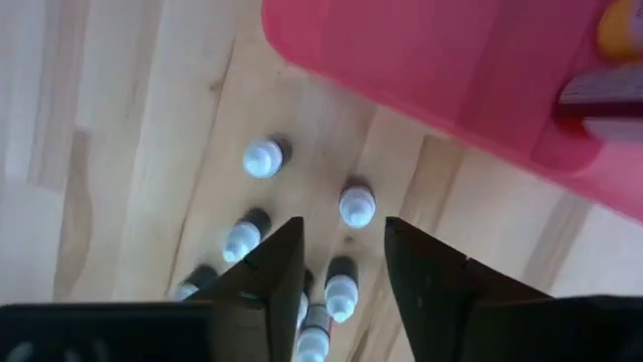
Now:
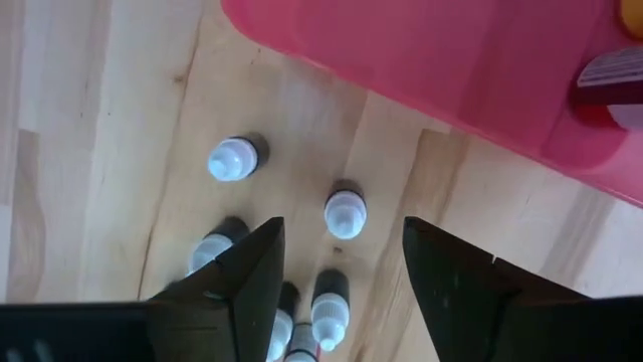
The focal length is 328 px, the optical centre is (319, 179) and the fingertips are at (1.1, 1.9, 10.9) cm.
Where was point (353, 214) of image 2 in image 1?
[364, 207]
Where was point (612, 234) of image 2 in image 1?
[590, 234]
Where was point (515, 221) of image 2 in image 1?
[506, 219]
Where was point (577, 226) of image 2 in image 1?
[559, 226]
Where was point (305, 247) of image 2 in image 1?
[321, 235]
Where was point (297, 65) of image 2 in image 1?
[319, 77]
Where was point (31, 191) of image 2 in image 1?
[81, 182]
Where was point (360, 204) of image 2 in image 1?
[370, 198]
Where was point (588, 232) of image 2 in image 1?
[569, 231]
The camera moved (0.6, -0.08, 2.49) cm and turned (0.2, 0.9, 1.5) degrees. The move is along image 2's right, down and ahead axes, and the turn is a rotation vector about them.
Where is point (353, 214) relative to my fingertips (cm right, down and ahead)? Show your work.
Same point in image 1: (364, 207)
Lens distortion: small
With the camera's turn undone = (364, 207) rotated by (-0.2, -0.9, -1.5) degrees = (360, 207)
Shift in x = 360 − 353 = 7 px, too small to triangulate
Depth by eye ≈ 12.8 cm
Right of the camera = (x − centre x) × depth ÷ focal length = (353 − 319) × 12.8 ÷ 328 = 1.3 cm
Down from the camera = (y − centre y) × depth ÷ focal length = (214 − 179) × 12.8 ÷ 328 = 1.4 cm
From the fingertips = (right, down, depth) − fingertips = (1.3, 1.4, 12.8) − (1.1, 1.9, 10.9) = (0.2, -0.5, 1.9) cm
Between the fingers? no
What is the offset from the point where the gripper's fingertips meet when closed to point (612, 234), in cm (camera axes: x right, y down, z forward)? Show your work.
Same point in image 1: (590, 234)
Lens distortion: small
With the camera's turn undone = (590, 234) rotated by (-0.2, -0.9, -1.5) degrees = (583, 228)
Shift in x = 583 − 612 = -29 px
Pixels from centre = 583 − 319 = 264 px
Depth = (focal length × move right − pixels from centre × move ahead) ÷ shift = (328 × 0.6 − 264 × 2.49) ÷ (-29) = (196.8 − 657.36) ÷ (-29) = -460.56 ÷ (-29) = 15.9 cm
Right of the camera ≈ 14.4 cm
Down from the camera ≈ 2.7 cm
From the fingertips = (right, down, depth) − fingertips = (14.4, 2.7, 15.9) − (1.1, 1.9, 10.9) = (13.3, 0.8, 5.0) cm
Between the fingers? no
